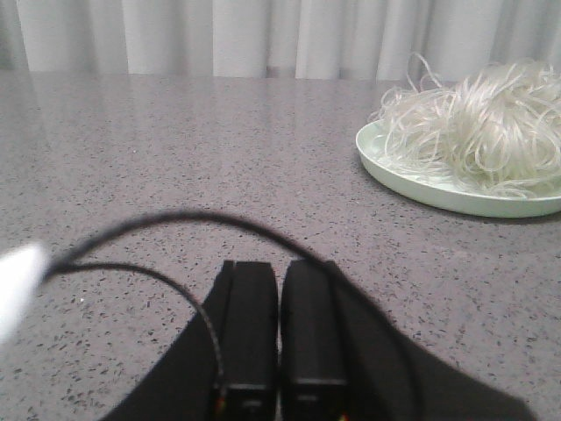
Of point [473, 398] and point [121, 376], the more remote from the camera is point [121, 376].
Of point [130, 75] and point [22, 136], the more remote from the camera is point [130, 75].
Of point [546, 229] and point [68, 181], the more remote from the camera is point [68, 181].
